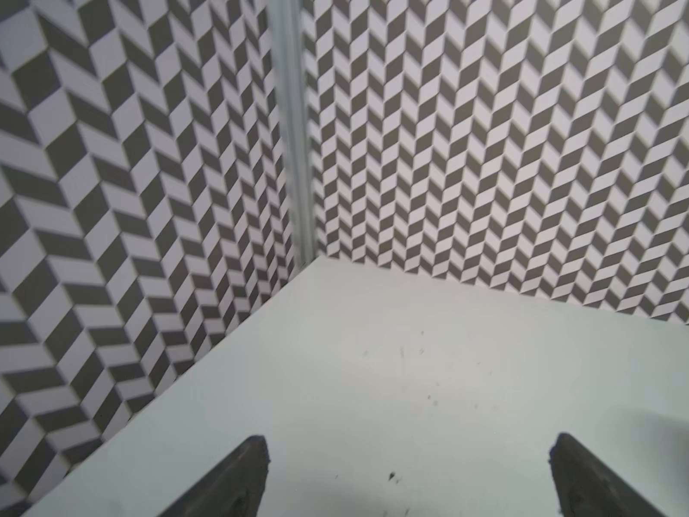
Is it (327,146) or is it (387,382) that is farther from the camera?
(327,146)

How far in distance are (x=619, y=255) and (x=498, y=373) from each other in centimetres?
27.8

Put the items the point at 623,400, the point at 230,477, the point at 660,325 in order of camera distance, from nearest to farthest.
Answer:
the point at 230,477, the point at 623,400, the point at 660,325

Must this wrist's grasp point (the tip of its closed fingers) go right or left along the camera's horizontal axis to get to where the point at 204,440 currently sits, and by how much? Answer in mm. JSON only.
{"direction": "left", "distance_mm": 126}

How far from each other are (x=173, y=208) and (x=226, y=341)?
0.464ft

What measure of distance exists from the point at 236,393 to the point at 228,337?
0.084 metres

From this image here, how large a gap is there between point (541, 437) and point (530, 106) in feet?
1.208

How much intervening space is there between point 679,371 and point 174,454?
0.528 metres

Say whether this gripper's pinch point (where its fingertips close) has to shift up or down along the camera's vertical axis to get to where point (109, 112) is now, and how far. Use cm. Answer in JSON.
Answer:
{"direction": "up", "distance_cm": 16.1}

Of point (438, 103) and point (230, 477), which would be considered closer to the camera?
point (230, 477)

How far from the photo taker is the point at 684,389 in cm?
24.8

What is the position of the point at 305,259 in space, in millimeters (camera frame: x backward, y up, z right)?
(-552, -5, -64)

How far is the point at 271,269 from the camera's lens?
1.637ft

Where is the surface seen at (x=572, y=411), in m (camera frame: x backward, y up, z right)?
(-0.237, -0.138, 0.219)

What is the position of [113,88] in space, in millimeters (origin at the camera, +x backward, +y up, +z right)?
(-268, 122, -174)

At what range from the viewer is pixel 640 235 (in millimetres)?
345

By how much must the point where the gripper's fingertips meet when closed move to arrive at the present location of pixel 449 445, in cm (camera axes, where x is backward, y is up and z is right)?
(-13.0, -9.0, 7.0)

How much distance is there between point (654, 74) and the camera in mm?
293

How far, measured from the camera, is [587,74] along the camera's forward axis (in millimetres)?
319

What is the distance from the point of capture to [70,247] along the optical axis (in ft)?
0.858

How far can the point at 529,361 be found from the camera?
0.970 feet

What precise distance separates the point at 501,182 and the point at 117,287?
0.459 meters

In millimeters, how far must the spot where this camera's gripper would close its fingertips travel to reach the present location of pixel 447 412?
192

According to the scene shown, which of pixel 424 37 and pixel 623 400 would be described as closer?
pixel 623 400

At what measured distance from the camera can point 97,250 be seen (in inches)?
10.93

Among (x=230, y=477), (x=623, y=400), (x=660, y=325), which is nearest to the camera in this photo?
(x=230, y=477)

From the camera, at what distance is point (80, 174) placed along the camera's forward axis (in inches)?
10.23
